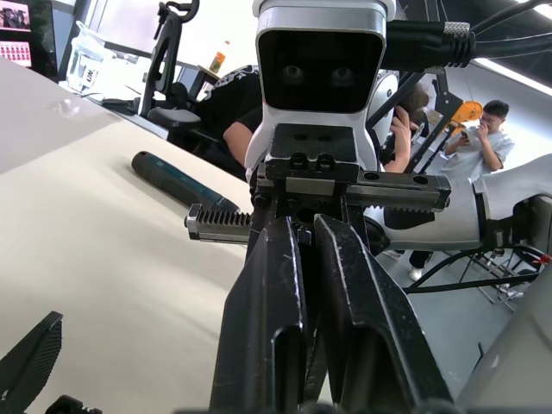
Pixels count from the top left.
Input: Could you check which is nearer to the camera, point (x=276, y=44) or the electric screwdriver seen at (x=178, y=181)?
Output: point (x=276, y=44)
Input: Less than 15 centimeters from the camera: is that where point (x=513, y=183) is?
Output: No
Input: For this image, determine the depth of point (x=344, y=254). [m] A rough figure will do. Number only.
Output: 0.07
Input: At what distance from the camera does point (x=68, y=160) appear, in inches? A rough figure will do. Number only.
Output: 17
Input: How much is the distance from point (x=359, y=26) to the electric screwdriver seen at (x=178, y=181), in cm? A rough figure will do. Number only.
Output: 41
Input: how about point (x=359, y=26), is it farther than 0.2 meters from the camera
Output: No
